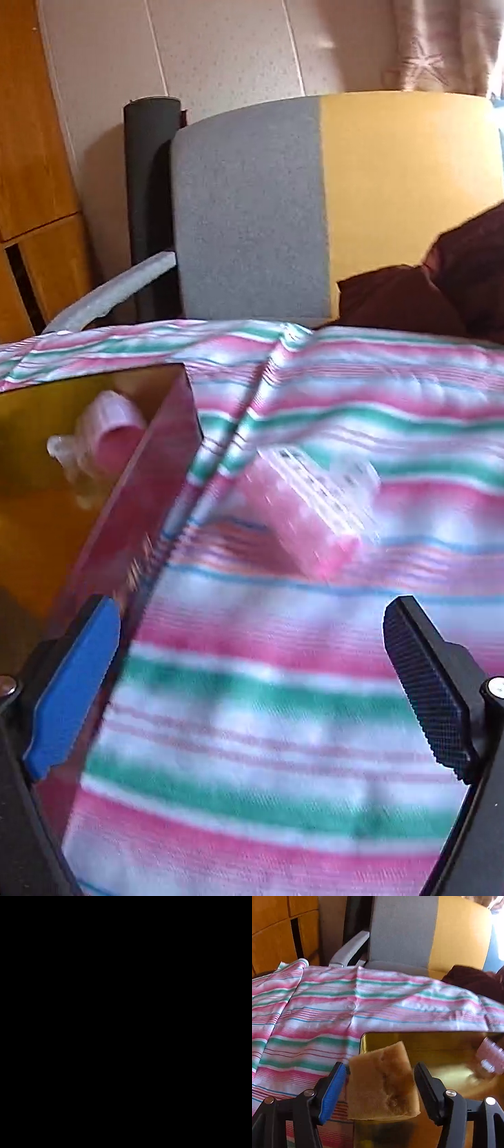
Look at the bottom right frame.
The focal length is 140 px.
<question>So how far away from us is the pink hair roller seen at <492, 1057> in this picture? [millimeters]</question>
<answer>176 millimeters</answer>
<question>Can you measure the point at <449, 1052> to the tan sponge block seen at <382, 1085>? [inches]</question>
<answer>6.3 inches</answer>
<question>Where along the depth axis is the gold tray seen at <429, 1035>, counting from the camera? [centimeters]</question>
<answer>19.6 centimeters</answer>
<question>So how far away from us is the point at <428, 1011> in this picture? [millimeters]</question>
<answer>285 millimeters</answer>
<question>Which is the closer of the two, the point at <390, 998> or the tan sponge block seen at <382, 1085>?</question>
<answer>The tan sponge block seen at <382, 1085></answer>
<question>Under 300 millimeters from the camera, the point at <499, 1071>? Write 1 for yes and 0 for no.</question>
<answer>1</answer>
